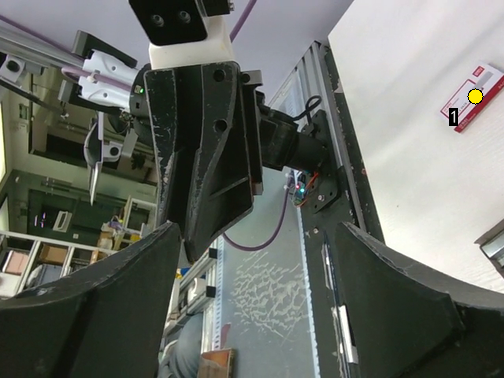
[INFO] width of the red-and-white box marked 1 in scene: 3.6 centimeters.
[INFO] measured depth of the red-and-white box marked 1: 35.1 centimeters.
